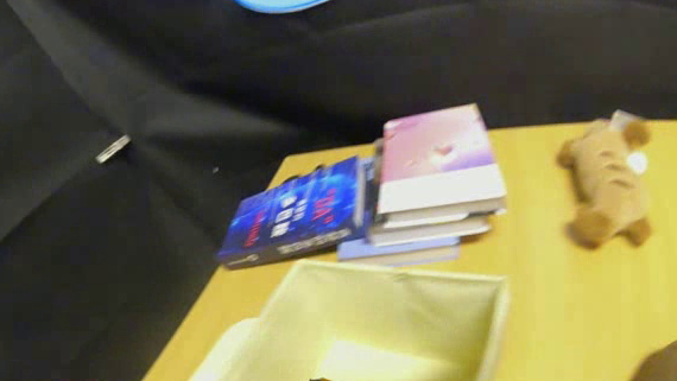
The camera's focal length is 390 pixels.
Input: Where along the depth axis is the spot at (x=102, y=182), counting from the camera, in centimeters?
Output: about 83.2 cm
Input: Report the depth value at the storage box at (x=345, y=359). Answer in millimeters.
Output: about 416 mm
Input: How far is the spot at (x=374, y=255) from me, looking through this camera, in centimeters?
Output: about 52.6 cm
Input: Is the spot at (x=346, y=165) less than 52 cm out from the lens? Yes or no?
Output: no
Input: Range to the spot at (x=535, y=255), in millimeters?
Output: about 467 mm
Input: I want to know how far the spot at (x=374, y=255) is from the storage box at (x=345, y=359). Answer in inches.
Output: about 6.6 in
